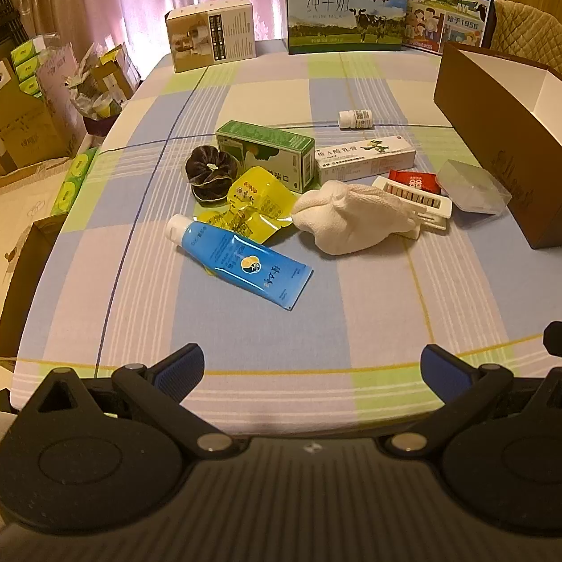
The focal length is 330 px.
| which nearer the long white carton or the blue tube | blue tube |
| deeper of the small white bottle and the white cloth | small white bottle |
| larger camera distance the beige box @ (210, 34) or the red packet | beige box |
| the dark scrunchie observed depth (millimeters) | 336 |
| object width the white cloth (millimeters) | 93 |
